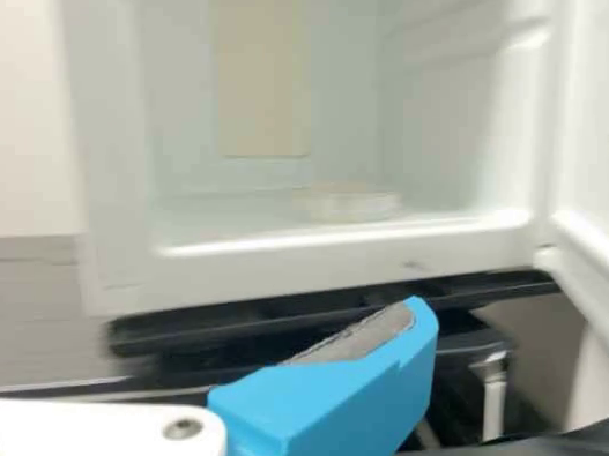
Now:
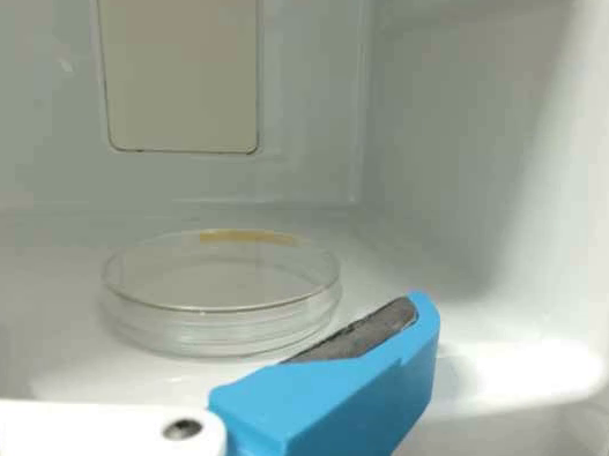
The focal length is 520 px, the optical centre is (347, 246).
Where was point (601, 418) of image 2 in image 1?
[528, 237]
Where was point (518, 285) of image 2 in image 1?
[485, 197]
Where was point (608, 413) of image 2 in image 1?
[531, 235]
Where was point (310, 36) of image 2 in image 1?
[342, 87]
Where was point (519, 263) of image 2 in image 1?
[484, 186]
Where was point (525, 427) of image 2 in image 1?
[495, 239]
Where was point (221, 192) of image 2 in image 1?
[286, 188]
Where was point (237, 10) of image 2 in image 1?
[298, 73]
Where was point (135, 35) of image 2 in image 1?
[236, 89]
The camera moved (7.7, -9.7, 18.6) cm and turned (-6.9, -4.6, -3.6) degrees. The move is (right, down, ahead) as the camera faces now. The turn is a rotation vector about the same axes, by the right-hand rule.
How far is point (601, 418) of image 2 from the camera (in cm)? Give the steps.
In image 1: (528, 237)
Lens distortion: small
Without the rotation = (528, 237) rotated by (6.9, 4.6, 3.6) degrees = (580, 186)
Parallax in y = 186 − 418 = -232 px
Pixels from centre = 186 − 246 = -60 px
Depth = (focal length × move down − pixels from centre × move ahead) ÷ parallax = (520 × (-9.7) − (-60) × 18.6) ÷ (-232) = (-5044 − (-1116)) ÷ (-232) = -3928 ÷ (-232) = 16.9 cm
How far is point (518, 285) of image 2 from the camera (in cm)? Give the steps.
In image 1: (485, 197)
Lens distortion: small
Without the rotation = (485, 197) rotated by (6.9, 4.6, 3.6) degrees = (539, 141)
Parallax in y = 141 − 285 = -144 px
Pixels from centre = 141 − 246 = -105 px
Depth = (focal length × move down − pixels from centre × move ahead) ÷ parallax = (520 × (-9.7) − (-105) × 18.6) ÷ (-144) = (-5044 − (-1953)) ÷ (-144) = -3091 ÷ (-144) = 21.5 cm
